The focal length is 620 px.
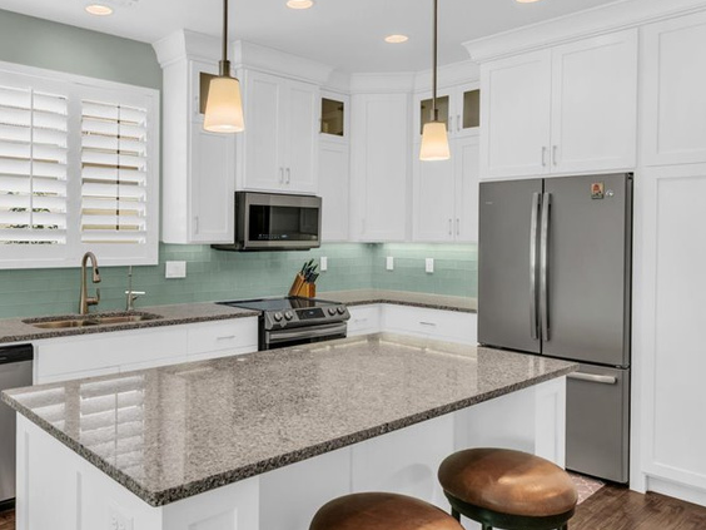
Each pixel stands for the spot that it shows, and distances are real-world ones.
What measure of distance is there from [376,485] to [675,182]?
2.39m

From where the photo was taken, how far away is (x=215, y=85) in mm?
1872

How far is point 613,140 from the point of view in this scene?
12.0 ft

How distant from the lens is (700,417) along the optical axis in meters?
3.44

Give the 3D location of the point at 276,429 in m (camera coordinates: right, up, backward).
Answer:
(-0.20, -0.40, -1.54)

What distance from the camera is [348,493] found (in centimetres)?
203

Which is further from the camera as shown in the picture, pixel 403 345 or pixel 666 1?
pixel 666 1

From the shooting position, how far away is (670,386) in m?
3.52

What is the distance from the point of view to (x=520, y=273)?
398 centimetres

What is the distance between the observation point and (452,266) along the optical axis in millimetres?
5223

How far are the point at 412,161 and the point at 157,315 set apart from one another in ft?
8.17

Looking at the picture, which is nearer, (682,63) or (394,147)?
(682,63)

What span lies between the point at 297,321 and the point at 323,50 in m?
1.91

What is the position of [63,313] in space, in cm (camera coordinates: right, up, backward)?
(-178, -30, -362)

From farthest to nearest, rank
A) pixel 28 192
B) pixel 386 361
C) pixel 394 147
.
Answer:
1. pixel 394 147
2. pixel 28 192
3. pixel 386 361

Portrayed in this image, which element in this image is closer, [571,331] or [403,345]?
[403,345]

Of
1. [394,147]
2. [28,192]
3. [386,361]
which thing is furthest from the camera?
[394,147]

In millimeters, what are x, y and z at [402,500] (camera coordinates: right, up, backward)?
(122, -622, -1708)

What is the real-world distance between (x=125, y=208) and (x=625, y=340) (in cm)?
303

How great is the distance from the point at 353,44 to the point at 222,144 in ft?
3.72

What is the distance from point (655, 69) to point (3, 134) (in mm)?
3601

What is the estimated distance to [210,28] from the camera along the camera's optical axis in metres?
3.71

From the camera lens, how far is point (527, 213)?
12.9 ft
